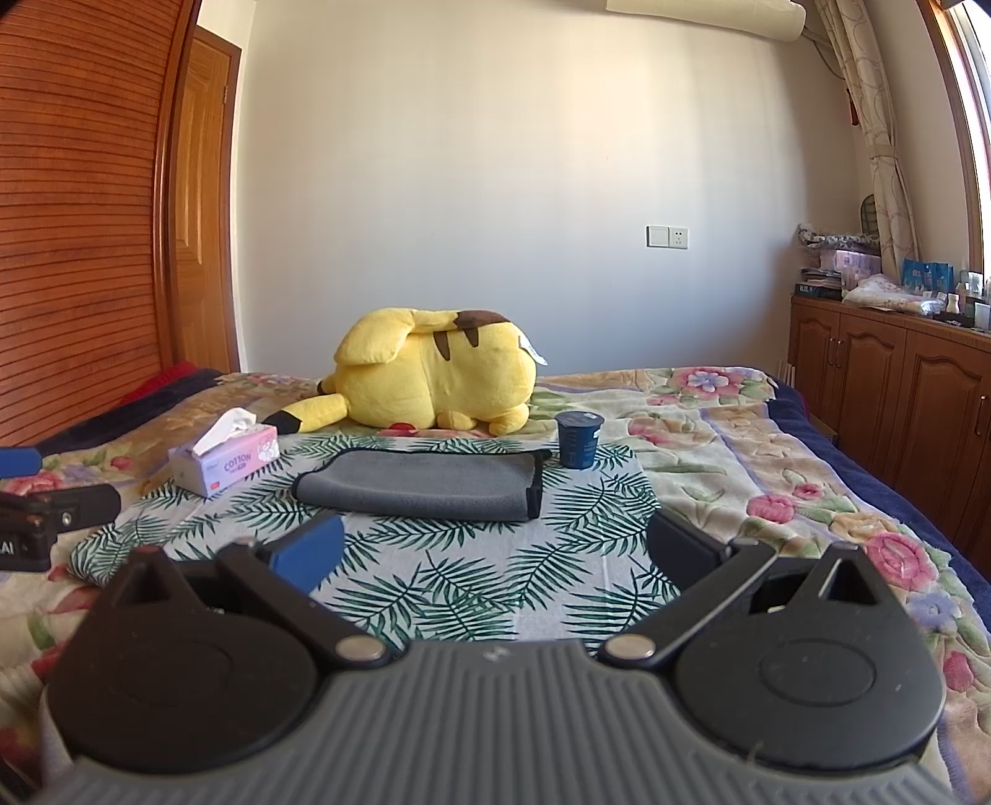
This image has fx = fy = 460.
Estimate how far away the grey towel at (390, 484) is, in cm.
55.1
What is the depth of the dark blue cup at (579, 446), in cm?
62.7
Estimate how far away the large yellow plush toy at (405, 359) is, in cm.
85.2
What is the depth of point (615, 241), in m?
1.653
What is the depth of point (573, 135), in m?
1.548
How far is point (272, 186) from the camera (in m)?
1.710
